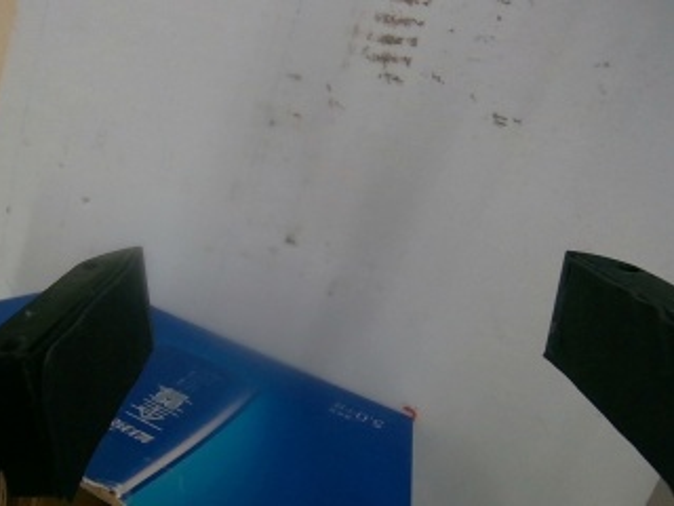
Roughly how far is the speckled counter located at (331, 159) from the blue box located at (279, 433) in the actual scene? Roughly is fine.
16 centimetres
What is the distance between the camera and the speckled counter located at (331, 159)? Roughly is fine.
29 centimetres
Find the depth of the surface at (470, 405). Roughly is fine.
29 centimetres
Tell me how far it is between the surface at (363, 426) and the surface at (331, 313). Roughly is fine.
7 centimetres
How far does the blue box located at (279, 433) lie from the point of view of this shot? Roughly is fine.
22 centimetres
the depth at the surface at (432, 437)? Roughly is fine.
30 centimetres
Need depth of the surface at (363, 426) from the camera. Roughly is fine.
26 centimetres
